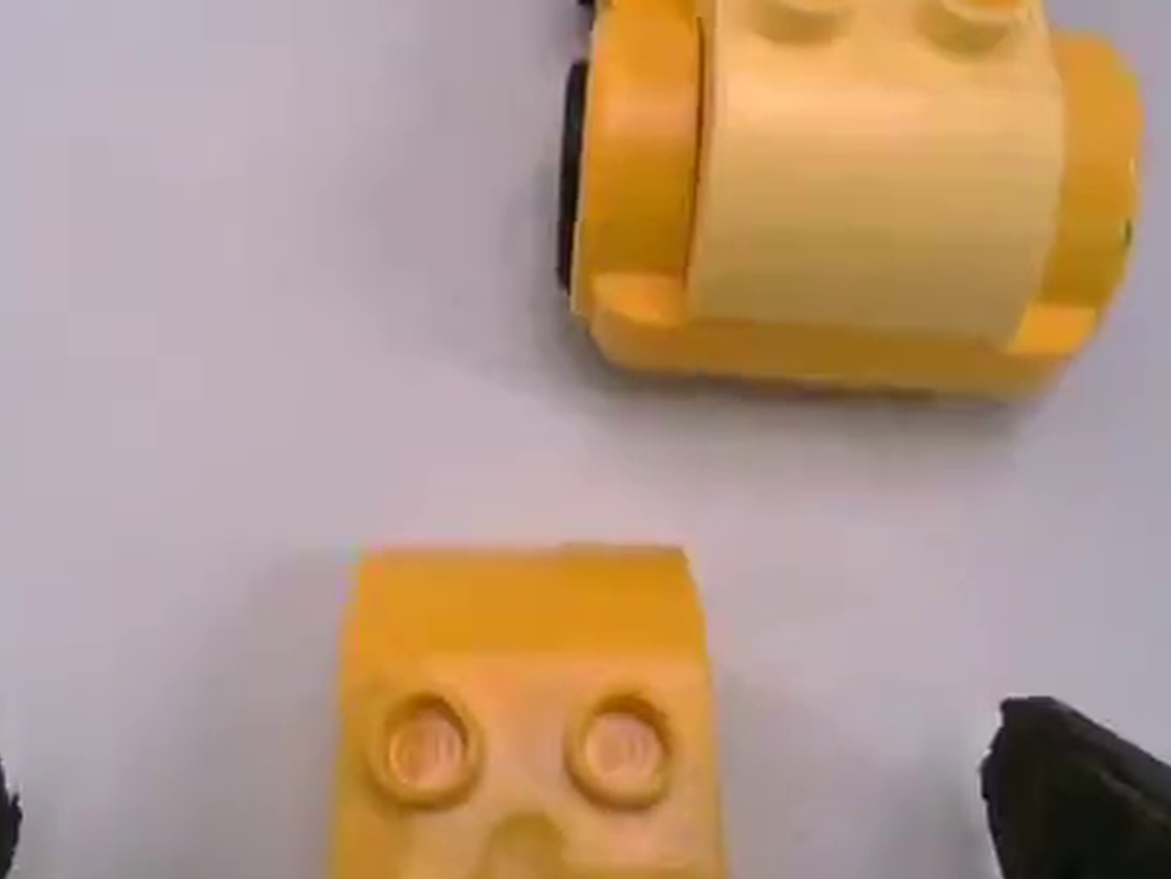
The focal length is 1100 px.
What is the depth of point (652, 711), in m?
0.090
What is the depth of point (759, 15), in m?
0.105
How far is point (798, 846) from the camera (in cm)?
10.7
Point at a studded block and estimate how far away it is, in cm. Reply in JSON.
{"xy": [529, 810], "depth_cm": 8.7}
